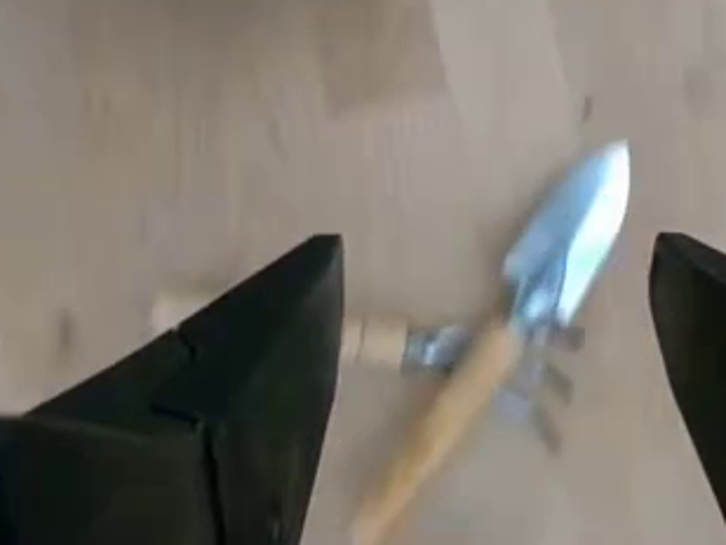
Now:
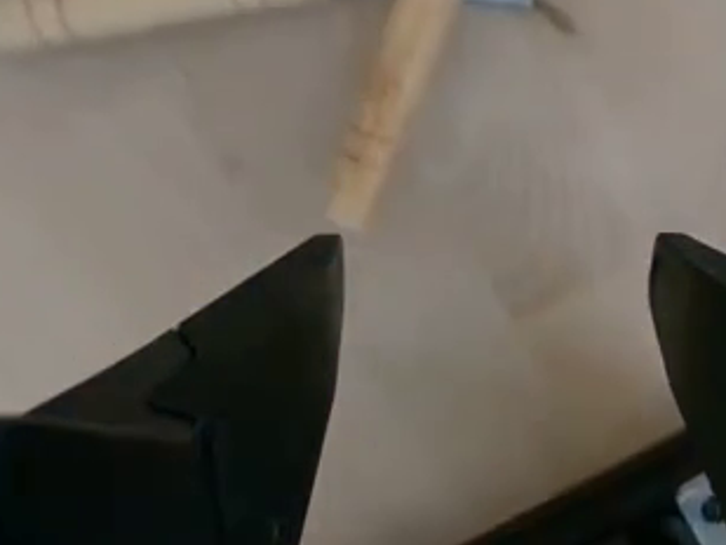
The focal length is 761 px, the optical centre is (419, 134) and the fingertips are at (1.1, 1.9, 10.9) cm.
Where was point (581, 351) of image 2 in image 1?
out of view
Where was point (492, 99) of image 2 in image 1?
[486, 486]
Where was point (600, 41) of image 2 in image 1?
[577, 461]
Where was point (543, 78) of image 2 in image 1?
[529, 479]
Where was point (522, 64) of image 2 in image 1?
[516, 465]
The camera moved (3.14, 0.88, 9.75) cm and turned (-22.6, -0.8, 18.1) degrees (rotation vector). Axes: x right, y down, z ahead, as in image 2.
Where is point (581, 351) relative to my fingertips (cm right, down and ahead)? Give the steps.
Match in image 1: out of view, so can't triangulate
Depth ≈ 24.8 cm
Right of the camera = (x − centre x) × depth / focal length = (581 − 419) × 24.8 / 761 = 5.3 cm
Down from the camera = (y − centre y) × depth / focal length = (351 − 134) × 24.8 / 761 = 7.1 cm
Offset = (right, down, depth) − fingertips = (5.3, 7.1, 24.8) − (1.1, 1.9, 10.9) = (4.2, 5.2, 13.9) cm
Is that point where the fingertips would close? no
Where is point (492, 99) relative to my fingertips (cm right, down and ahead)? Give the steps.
Match in image 1: (486, 486)
Lens distortion: small
Corrected for the turn = (486, 486) rotated by (22.6, 0.8, -18.1) degrees = (543, 133)
Disparity in x = 543 − 492 = 51 px
Pixels from centre = 543 − 419 = 124 px
Depth = (focal length × move right − pixels from centre × move ahead) / disparity = (761 × 3.14 − 124 × 9.75) / 51 = (2389.54 − 1209) / 51 = 1180.54 / 51 = 23.1 cm
Right of the camera = (x − centre x) × depth / focal length = (492 − 419) × 23.1 / 761 = 2.2 cm
Down from the camera = (y − centre y) × depth / focal length = (99 − 134) × 23.1 / 761 = -1.1 cm
Offset = (right, down, depth) − fingertips = (2.2, -1.1, 23.1) − (1.1, 1.9, 10.9) = (1.1, -3.0, 12.2) cm
Is that point where the fingertips would close? no
